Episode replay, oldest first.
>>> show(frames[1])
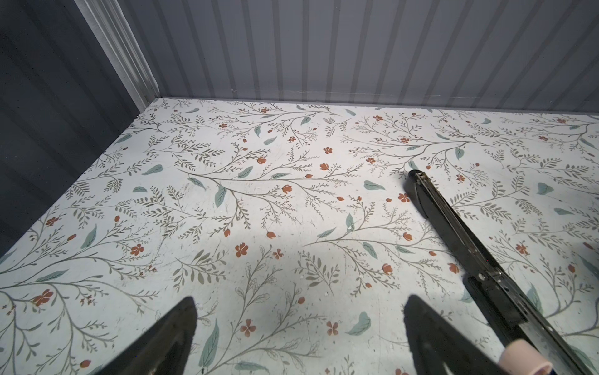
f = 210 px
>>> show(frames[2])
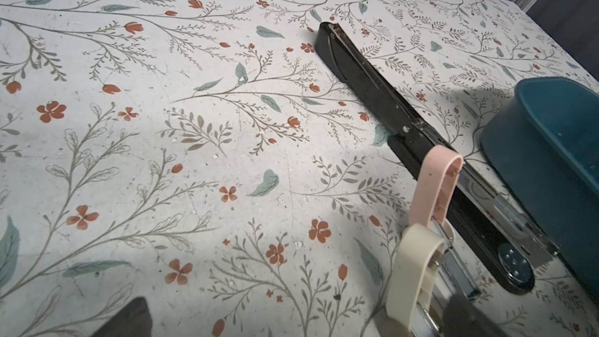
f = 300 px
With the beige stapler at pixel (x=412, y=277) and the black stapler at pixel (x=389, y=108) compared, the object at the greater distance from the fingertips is the black stapler.
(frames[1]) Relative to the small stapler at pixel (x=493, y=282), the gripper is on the left.
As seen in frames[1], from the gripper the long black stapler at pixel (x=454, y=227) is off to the right.
